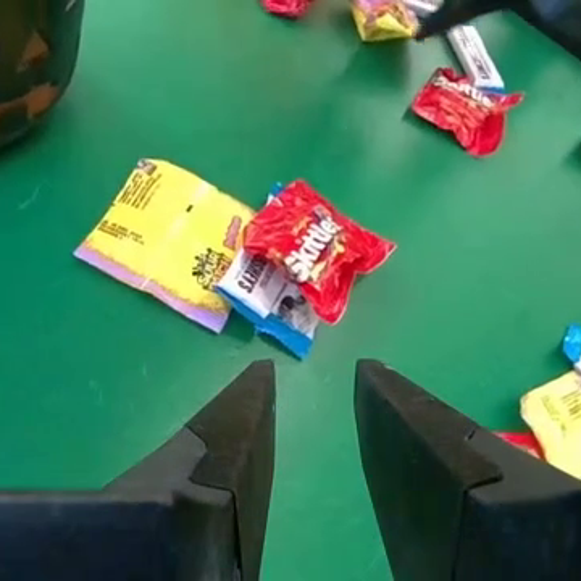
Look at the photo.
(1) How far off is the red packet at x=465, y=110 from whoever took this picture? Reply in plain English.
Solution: Roughly 15.8 inches from the viewpoint.
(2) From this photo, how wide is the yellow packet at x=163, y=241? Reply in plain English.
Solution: Looks like 2.7 inches.
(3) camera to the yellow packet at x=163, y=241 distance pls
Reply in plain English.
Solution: It's 10.8 inches away.
